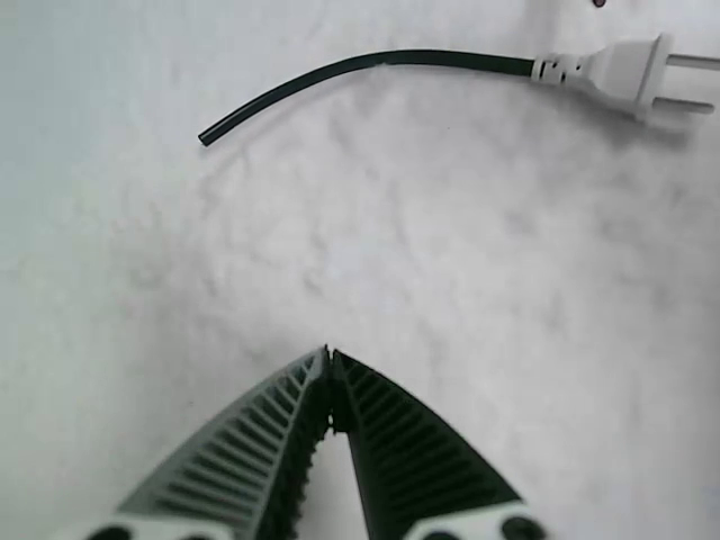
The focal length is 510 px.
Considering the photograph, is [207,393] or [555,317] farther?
[207,393]

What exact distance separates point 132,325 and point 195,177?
54 millimetres

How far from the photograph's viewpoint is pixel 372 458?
9.6cm

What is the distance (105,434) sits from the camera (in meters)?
0.17

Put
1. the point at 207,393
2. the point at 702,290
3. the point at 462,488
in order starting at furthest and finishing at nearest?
the point at 207,393, the point at 702,290, the point at 462,488

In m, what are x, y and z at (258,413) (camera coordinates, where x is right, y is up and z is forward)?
(-0.019, -0.030, 0.103)

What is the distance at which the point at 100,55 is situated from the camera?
0.19 meters

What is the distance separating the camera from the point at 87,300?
177mm

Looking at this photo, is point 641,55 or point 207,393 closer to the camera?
point 641,55

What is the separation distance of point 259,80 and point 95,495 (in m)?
0.14

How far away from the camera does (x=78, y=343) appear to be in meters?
0.17

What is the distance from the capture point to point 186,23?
0.601 ft

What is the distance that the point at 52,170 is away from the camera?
0.19 metres

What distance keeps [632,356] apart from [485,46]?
0.10m

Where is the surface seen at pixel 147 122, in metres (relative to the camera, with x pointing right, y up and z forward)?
(-0.072, 0.050, 0.182)

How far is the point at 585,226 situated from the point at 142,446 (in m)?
0.15

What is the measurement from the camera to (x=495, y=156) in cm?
14.8

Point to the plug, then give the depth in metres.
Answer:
(624, 78), 0.139 metres
